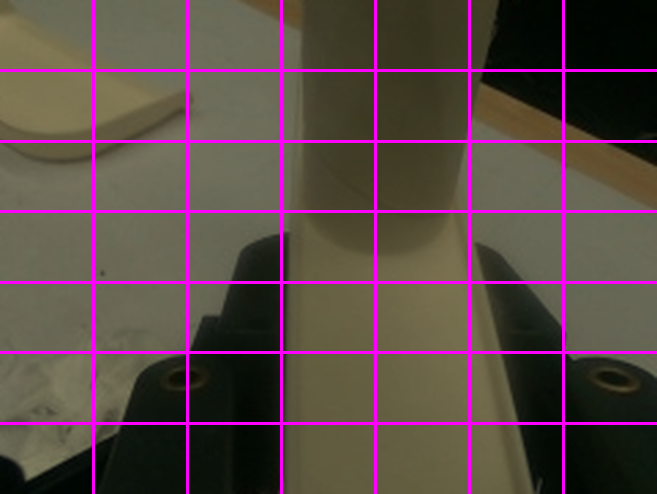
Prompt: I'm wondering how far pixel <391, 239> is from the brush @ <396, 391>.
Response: I get 1.0 inches.

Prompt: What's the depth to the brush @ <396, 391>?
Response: About 3.0 inches.

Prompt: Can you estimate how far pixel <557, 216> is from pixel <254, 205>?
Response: About 6.9 inches, straight-line.

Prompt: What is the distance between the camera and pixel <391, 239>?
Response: It's about 3.6 inches away.

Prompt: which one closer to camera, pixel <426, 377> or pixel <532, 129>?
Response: Pixel <426, 377> sits closer.

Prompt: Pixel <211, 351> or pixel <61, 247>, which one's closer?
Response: Pixel <211, 351>, by the look of it.

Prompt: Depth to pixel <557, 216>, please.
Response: About 13.7 inches from the camera.

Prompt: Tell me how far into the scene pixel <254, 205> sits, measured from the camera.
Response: About 12.2 inches from the camera.

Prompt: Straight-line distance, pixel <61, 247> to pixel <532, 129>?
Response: About 13.8 inches, straight-line.

